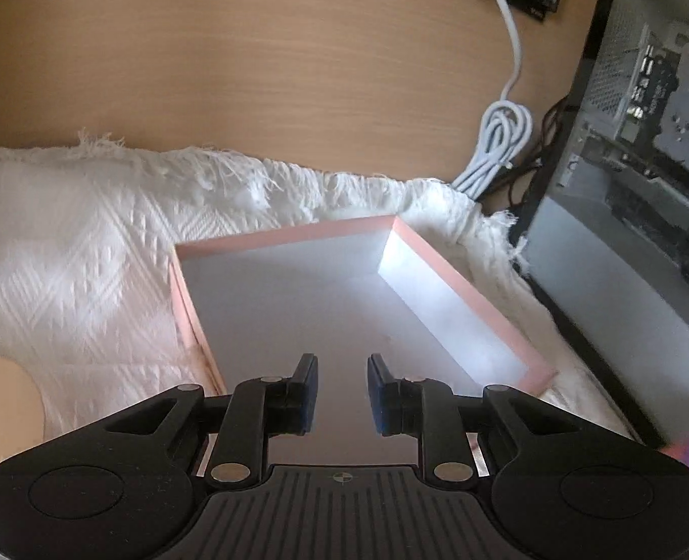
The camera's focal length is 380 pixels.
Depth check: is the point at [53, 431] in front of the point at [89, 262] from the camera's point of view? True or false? true
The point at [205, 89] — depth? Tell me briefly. 25.9 centimeters, roughly.
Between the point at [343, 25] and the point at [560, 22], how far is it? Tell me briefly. Around 24.6 centimeters.
